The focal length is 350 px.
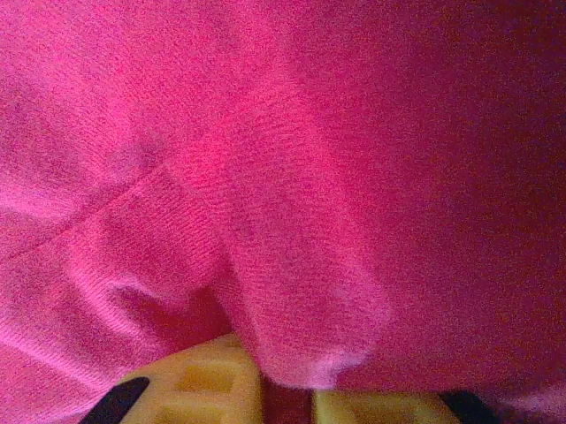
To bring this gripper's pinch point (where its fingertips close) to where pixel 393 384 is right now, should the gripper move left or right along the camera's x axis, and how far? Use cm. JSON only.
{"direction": "right", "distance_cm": 1.8}

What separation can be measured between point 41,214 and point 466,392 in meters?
0.096

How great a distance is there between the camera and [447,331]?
0.191ft

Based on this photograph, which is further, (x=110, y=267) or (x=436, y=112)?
(x=110, y=267)

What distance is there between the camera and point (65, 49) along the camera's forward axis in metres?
0.072

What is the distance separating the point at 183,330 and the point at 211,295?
0.041 feet

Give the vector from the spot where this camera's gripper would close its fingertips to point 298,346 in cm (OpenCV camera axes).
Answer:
(0.2, -1.1, -3.2)

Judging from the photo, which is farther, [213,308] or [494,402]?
[213,308]

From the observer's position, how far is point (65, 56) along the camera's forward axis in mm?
72

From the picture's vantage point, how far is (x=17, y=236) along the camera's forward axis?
0.270 ft

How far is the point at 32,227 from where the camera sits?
0.268ft

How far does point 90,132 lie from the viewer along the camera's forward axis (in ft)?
0.244

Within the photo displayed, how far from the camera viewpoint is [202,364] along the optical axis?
7.0cm

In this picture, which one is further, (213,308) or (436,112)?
(213,308)

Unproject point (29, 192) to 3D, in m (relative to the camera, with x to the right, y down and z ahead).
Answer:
(-0.059, -0.004, 0.079)

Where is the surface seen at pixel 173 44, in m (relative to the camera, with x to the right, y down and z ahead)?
(-0.023, -0.033, 0.069)

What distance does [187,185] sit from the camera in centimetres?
7.1

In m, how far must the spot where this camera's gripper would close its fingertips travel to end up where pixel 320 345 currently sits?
0.036

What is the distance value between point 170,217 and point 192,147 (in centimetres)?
1.7

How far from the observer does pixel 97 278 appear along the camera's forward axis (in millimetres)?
78

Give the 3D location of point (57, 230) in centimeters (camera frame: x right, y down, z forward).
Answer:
(-5.5, 0.5, 8.2)

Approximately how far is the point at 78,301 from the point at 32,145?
0.124ft
